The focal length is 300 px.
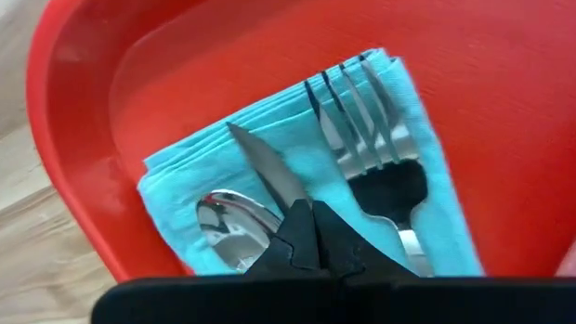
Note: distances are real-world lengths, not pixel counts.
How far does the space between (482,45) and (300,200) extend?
82mm

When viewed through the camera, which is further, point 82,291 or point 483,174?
point 82,291

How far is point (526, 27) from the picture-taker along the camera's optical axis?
98 mm

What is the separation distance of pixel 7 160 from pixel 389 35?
20.2 centimetres

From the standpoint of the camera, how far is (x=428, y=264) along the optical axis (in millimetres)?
125

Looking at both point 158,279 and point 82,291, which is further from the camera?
point 82,291

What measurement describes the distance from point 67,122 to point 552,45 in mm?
186

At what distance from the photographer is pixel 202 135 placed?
125mm

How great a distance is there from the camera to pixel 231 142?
0.398 feet

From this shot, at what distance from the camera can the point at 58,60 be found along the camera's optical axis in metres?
0.116

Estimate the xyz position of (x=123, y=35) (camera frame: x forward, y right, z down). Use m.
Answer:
(0.119, -0.066, -0.050)

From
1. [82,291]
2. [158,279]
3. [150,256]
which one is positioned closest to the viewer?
[158,279]

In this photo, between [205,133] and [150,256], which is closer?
[205,133]

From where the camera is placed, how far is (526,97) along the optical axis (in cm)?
10.4

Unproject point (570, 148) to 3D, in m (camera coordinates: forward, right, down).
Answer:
(0.107, 0.102, -0.005)

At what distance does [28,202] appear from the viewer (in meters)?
0.171

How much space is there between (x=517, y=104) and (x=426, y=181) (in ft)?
0.134

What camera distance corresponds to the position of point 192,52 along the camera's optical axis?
0.399 ft

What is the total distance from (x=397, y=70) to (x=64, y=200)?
150 millimetres

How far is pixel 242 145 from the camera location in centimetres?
12.1

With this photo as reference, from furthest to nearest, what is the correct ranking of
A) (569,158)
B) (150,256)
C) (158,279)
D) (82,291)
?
(82,291)
(150,256)
(569,158)
(158,279)

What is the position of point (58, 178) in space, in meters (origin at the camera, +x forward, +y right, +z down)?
(0.131, -0.101, 0.007)

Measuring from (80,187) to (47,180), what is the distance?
0.152 ft
